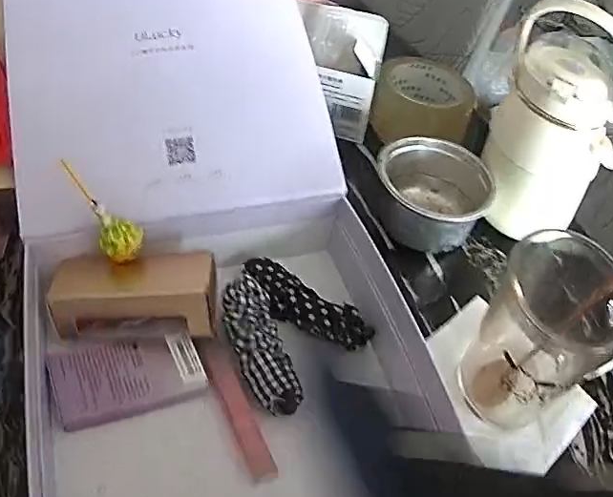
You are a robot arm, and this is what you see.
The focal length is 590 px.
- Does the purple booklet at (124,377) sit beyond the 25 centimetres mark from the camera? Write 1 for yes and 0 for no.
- 1
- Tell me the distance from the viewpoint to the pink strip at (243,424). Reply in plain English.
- I'd estimate 32.9 centimetres.
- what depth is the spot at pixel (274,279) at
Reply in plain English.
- Its depth is about 39.2 centimetres.
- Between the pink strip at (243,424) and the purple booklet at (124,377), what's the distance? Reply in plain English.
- About 7.6 centimetres.
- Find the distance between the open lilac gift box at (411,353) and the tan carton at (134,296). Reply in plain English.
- I get 16.9 centimetres.
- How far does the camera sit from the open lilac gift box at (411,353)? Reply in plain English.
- It's roughly 34.9 centimetres from the lens.
